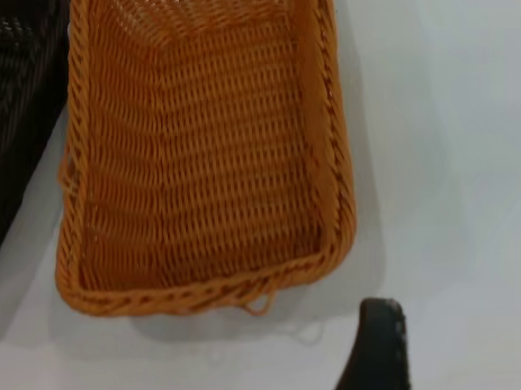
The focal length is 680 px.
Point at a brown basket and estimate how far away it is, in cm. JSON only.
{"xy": [206, 179], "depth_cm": 53.4}
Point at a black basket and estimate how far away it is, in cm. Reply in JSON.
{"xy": [16, 7], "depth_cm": 59.0}
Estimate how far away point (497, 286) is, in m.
0.463
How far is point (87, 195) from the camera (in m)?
0.468
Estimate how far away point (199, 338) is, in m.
0.491
